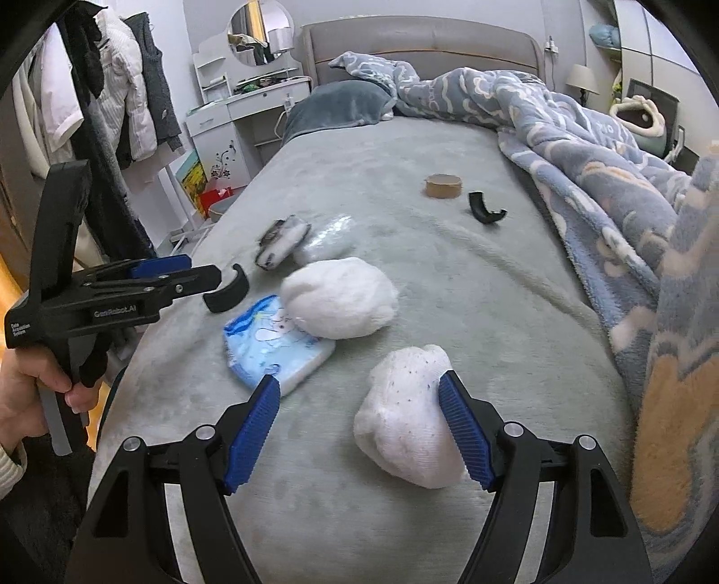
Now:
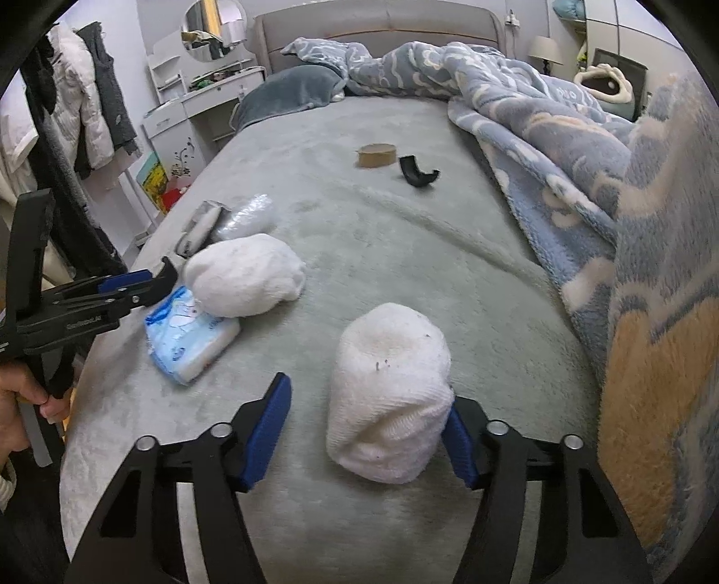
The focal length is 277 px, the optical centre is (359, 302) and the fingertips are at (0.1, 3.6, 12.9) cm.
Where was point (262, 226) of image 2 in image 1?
[344, 246]
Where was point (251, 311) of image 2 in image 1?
[354, 334]
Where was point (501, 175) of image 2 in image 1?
[559, 219]
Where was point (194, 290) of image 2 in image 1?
[294, 307]
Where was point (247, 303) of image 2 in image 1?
[353, 328]
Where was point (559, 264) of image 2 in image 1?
[609, 310]
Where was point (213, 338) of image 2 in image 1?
[311, 357]
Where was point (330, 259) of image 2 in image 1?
[417, 289]
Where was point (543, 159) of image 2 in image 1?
[598, 210]
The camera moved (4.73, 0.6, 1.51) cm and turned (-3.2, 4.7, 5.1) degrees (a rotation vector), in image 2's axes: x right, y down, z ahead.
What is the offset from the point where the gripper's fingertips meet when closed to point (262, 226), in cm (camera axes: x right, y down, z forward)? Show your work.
In image 1: (344, 246)
Lens distortion: too large to triangulate
Depth ≈ 22.7 cm
Right of the camera ≈ -8.5 cm
Down from the camera ≈ -6.7 cm
Offset = (right, down, depth) - fingertips = (-8.5, -6.7, 22.7) - (0.1, 3.6, 12.9) = (-8.6, -10.3, 9.8) cm
Between the fingers? no
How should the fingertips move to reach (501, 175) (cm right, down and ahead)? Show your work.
In image 1: (559, 219)
Lens distortion: too large to triangulate
Depth ≈ 23.1 cm
Right of the camera ≈ 14.4 cm
Down from the camera ≈ -12.8 cm
Offset = (right, down, depth) - fingertips = (14.4, -12.8, 23.1) - (0.1, 3.6, 12.9) = (14.3, -16.4, 10.2) cm
Between the fingers? no
